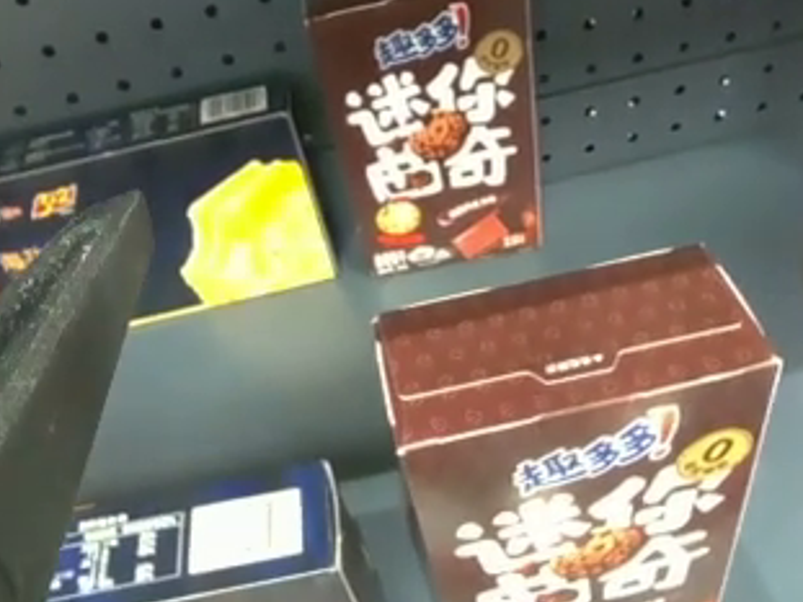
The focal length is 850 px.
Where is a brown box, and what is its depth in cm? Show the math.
Position in the image: (579, 383)
Opposite edges: (412, 503), (762, 424)
Span in the image = √((762 - 412)² + (503 - 424)²) = 359 px
True span ≈ 8.9 cm
Depth = focal length · true span / span in the image = 850 · 8.9 / 359 = 21.1 cm
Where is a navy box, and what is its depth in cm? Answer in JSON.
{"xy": [207, 151], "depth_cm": 37.8}
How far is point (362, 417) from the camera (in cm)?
38.4
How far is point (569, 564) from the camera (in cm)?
24.0
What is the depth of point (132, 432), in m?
0.40
